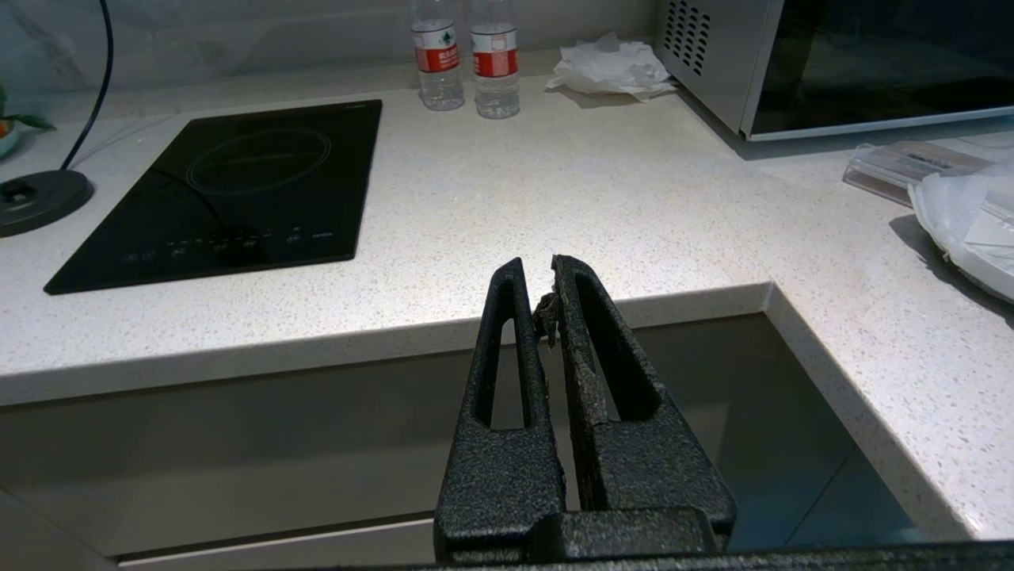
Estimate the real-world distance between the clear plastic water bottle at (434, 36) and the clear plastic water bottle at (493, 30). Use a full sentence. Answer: Taking depth into account, the clear plastic water bottle at (434, 36) and the clear plastic water bottle at (493, 30) are 0.094 meters apart.
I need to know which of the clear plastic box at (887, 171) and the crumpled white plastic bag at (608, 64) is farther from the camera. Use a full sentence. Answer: Between the clear plastic box at (887, 171) and the crumpled white plastic bag at (608, 64), the object deeper in the scene is the crumpled white plastic bag.
